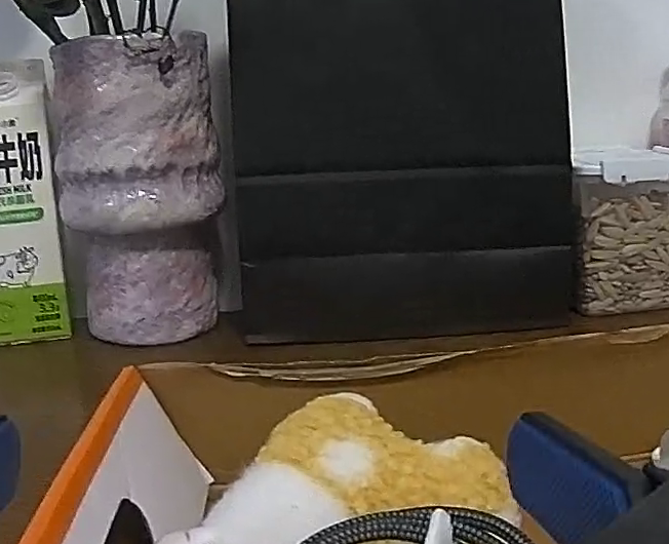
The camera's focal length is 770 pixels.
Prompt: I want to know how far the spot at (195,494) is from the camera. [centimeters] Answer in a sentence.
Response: The picture puts the spot at (195,494) at a depth of 32.9 centimetres.

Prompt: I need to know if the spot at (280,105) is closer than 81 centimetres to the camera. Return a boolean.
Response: True

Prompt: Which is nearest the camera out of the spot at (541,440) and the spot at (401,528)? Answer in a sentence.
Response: Looking at the spot at (541,440) and the spot at (401,528), the camera sits closer to the spot at (541,440).

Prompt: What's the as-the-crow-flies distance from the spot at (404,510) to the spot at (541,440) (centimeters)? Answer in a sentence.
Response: Between the spot at (404,510) and the spot at (541,440), the distance is 11.4 centimetres.

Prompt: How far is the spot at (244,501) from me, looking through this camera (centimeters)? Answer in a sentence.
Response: From the lens, the spot at (244,501) is about 25.1 centimetres away.

